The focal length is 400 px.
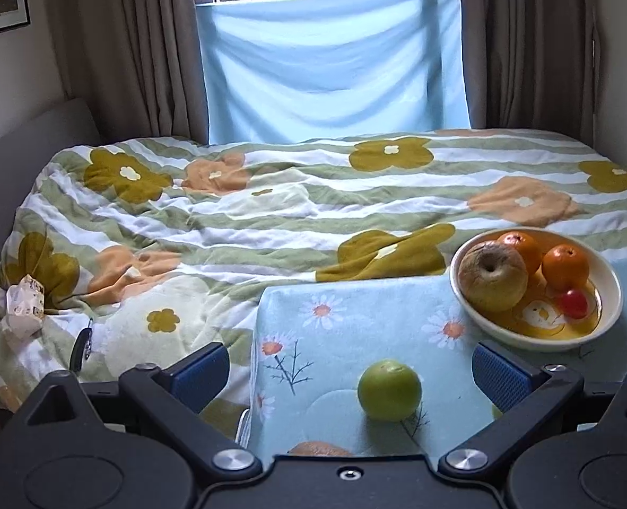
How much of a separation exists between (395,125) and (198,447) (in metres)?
1.713

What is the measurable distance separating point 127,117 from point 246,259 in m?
1.049

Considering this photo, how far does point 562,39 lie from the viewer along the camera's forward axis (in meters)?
1.178

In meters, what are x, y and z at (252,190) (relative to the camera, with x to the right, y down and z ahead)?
(-0.185, -0.192, 1.167)

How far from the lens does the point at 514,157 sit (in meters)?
1.114

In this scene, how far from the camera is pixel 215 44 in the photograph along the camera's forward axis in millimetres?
1485

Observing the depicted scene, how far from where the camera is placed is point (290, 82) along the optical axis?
1.571 meters

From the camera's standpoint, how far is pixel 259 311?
443 millimetres

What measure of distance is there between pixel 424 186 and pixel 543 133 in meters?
0.692

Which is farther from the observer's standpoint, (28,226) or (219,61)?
(219,61)

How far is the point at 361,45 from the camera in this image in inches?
57.68

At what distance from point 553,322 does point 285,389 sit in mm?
282

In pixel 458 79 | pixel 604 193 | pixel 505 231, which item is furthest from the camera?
pixel 458 79

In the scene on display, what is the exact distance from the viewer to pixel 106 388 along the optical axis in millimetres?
92

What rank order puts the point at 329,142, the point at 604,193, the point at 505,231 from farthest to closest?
the point at 329,142 → the point at 604,193 → the point at 505,231

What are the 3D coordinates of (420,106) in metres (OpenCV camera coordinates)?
(0.456, -0.646, 1.589)

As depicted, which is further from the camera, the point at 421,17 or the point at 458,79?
the point at 458,79

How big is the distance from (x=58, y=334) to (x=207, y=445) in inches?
35.14

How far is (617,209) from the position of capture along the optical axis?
2.540 feet

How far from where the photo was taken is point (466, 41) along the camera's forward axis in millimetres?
1300

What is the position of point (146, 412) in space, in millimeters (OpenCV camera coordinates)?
(-38, 35, 79)

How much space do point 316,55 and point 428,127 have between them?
57.9 centimetres

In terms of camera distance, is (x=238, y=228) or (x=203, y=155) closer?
(x=238, y=228)
